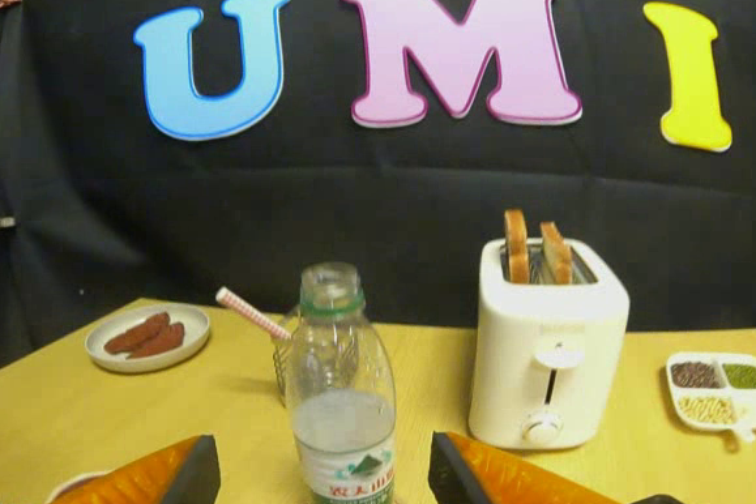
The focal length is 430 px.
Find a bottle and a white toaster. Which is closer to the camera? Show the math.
Bottle: pixel (340, 378), depth: about 18.5 cm
White toaster: pixel (549, 325), depth: about 26.3 cm
Comparison: 18.5 < 26.3
Answer: bottle
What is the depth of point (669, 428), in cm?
29.8
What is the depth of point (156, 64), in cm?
66.3
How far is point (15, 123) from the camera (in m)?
0.789
